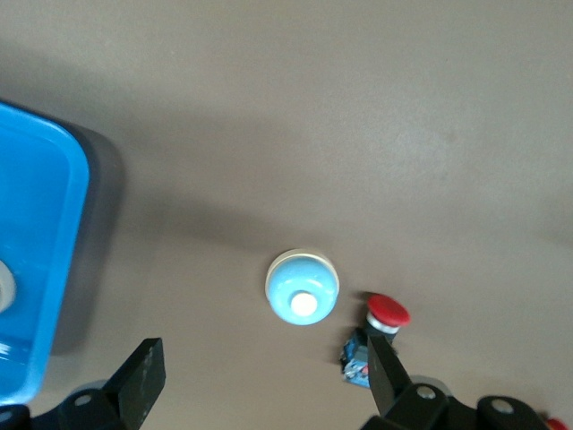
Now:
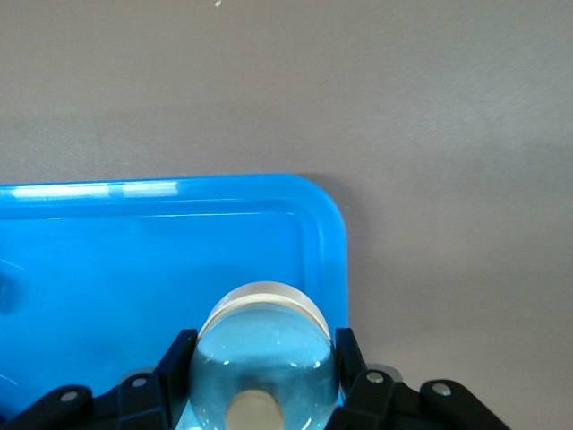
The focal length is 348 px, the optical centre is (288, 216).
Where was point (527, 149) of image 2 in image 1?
[245, 173]
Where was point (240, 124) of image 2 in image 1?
[51, 71]
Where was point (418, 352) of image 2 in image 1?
[136, 282]
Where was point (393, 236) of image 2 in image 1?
[140, 197]
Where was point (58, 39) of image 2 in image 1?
out of view
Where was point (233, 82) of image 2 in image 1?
[53, 38]
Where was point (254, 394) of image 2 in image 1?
out of view
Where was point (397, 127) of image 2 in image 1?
[164, 123]
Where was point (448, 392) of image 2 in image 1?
on the gripper
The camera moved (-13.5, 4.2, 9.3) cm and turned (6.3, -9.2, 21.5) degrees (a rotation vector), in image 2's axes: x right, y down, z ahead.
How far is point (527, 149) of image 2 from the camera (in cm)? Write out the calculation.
In image 1: (245, 173)
Lens distortion: small
With the camera's turn undone = (245, 173) rotated by (-6.3, 9.2, -21.5) degrees = (294, 219)
Shift in x = 294 - 527 = -233 px
Pixels from centre = 294 - 288 = 6 px
Depth = (focal length * move right - pixels from centre * move ahead) / shift = (348 * (-13.5) - 6 * 9.3) / (-233) = (-4698 - 55.8) / (-233) = -4753.8 / (-233) = 20.4 cm
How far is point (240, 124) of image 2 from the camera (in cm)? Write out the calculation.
In image 1: (51, 71)
Lens distortion: small
With the camera's turn undone = (51, 71) rotated by (-6.3, 9.2, -21.5) degrees = (104, 199)
Shift in x = 104 - 240 = -136 px
Pixels from centre = 104 - 288 = -184 px
Depth = (focal length * move right - pixels from centre * move ahead) / shift = (348 * (-13.5) - (-184) * 9.3) / (-136) = (-4698 - (-1711.2)) / (-136) = -2986.8 / (-136) = 22.0 cm
